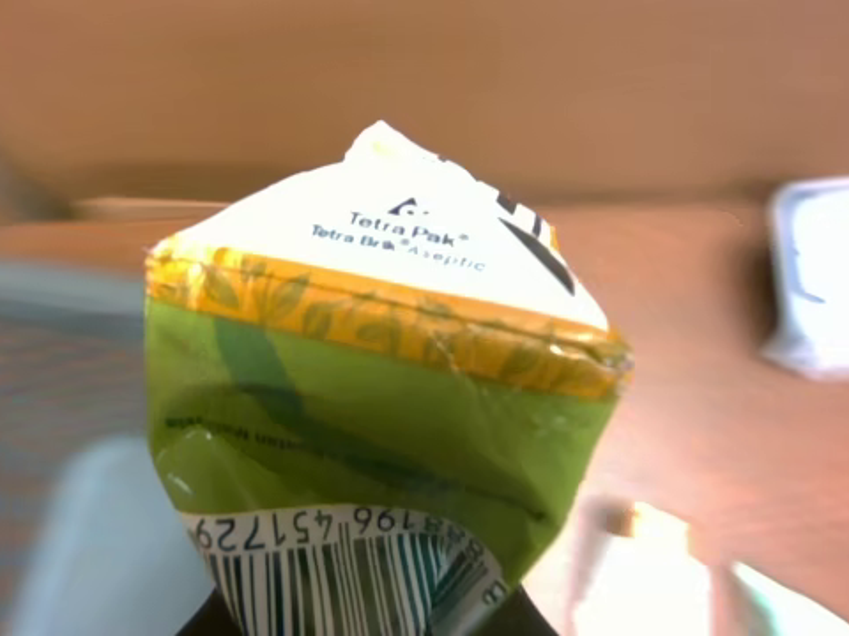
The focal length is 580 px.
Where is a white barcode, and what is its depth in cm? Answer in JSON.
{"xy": [342, 571], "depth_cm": 7.0}
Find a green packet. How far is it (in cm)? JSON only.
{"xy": [390, 361], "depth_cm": 6.5}
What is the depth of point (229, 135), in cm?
51.9
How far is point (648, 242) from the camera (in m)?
0.522
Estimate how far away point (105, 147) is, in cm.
55.0
